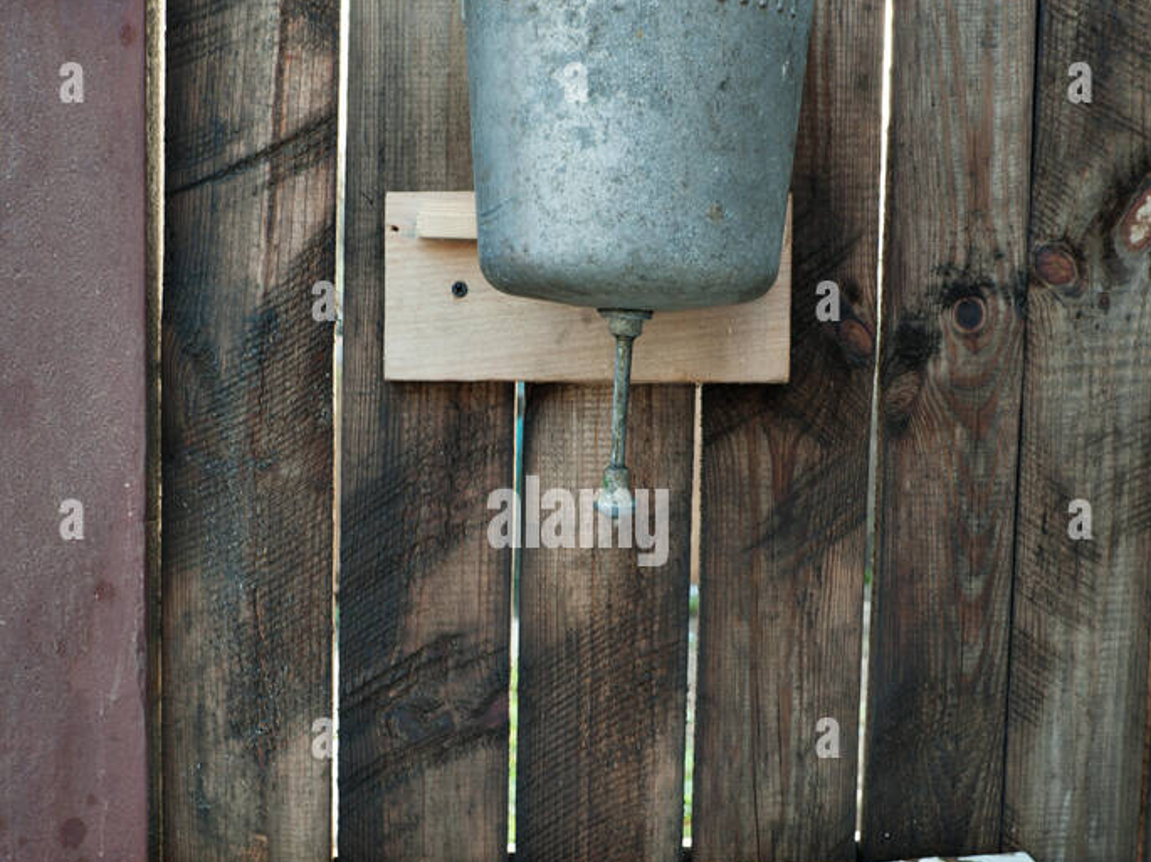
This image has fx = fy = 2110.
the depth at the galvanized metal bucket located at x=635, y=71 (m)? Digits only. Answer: 1.12
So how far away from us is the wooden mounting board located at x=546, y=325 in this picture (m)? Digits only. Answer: 1.32
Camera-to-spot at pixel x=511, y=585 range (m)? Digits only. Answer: 1.36
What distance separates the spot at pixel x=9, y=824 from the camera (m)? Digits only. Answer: 1.35
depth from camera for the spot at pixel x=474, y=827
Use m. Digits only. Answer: 1.37
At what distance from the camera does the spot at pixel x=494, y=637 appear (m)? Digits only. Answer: 1.36
